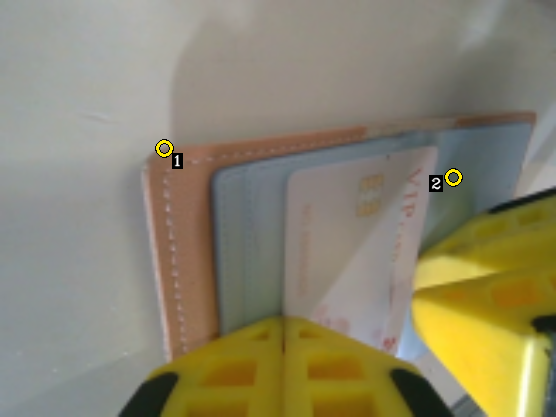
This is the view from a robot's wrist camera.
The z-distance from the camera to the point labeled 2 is 12 cm.
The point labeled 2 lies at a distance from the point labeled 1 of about 10 cm.
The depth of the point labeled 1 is 7 cm.
